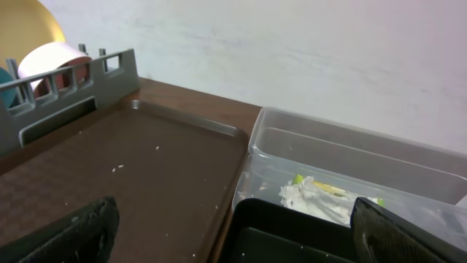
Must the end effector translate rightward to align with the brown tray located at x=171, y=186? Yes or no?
No

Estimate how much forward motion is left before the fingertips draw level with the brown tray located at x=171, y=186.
19.0 cm

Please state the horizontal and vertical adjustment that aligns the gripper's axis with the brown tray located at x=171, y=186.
8.4 cm left; 13.3 cm down

